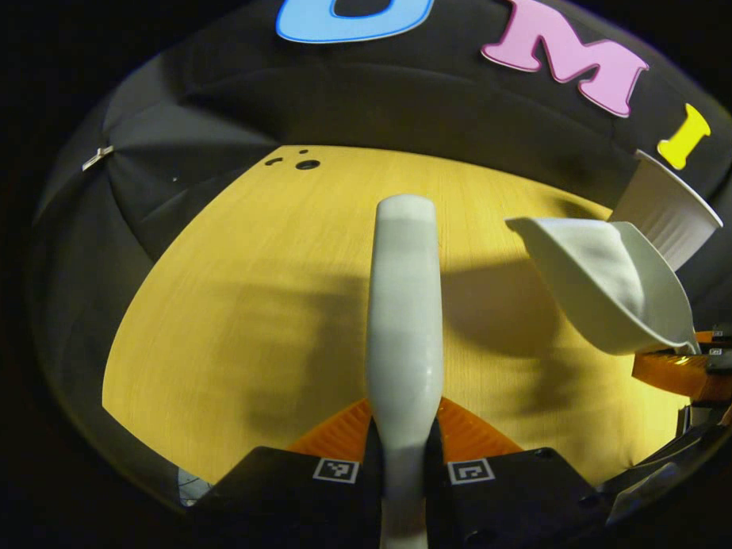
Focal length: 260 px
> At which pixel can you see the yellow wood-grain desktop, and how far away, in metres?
<250, 293>, 0.27 m
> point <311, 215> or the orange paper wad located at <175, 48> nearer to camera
I can't answer that: there isn't an orange paper wad in the photo.
